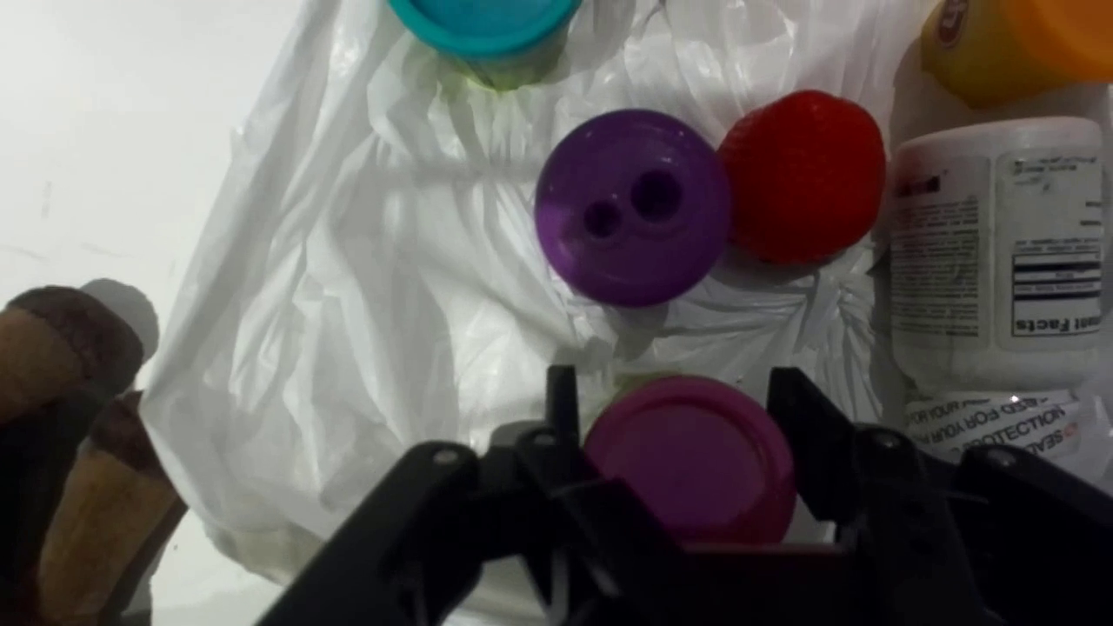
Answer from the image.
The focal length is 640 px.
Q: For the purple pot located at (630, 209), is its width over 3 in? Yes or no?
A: No
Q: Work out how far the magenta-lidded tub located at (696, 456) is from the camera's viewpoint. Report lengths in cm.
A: Depth: 14.3 cm.
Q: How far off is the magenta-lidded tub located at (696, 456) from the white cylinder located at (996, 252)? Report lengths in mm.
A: Best guess: 88 mm.
